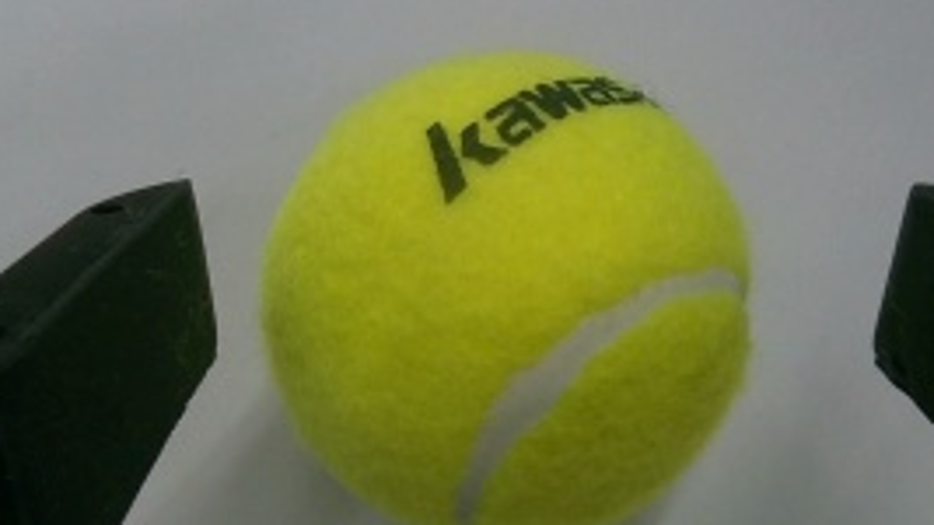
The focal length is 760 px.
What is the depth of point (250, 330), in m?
0.134
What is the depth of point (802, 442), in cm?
13.9
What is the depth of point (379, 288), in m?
0.079
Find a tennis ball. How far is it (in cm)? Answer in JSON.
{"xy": [505, 288], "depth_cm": 7.7}
